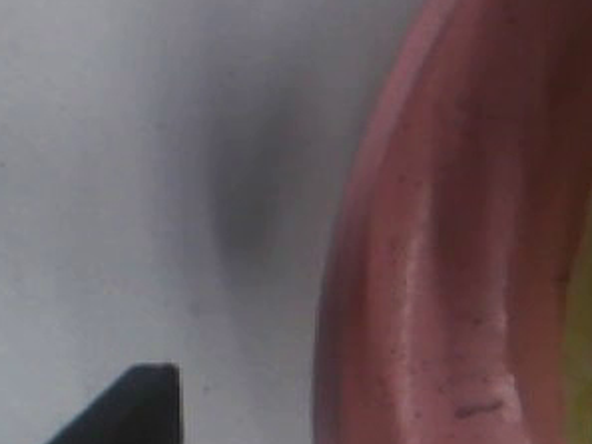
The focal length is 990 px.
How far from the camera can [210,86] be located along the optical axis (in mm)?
157

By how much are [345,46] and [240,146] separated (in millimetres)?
23

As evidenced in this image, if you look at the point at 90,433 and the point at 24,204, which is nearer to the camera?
the point at 90,433

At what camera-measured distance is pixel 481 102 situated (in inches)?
5.75

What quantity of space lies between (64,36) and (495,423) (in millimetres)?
91

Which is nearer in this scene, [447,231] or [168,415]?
[168,415]

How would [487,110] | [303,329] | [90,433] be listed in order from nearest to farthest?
[90,433]
[487,110]
[303,329]

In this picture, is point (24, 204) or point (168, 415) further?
point (24, 204)

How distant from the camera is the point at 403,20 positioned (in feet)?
0.508

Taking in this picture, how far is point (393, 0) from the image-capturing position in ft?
0.505

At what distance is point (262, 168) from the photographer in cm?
16.1

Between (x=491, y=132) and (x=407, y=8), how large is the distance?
0.080 ft

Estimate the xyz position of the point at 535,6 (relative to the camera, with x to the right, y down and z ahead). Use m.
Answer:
(0.034, -0.031, 0.140)

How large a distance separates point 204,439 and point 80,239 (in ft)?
0.132

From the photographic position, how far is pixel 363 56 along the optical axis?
156 mm

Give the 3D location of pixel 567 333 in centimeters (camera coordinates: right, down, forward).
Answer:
(4.1, 1.7, 15.0)

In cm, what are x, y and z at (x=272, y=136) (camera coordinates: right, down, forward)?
(-0.4, -1.4, 15.9)

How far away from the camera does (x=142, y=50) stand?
15.5 cm

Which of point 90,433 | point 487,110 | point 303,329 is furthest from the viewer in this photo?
point 303,329

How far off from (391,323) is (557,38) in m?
0.050

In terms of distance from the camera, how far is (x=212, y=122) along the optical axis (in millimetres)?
158

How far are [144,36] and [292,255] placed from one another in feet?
0.138

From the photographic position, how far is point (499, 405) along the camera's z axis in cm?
16.0
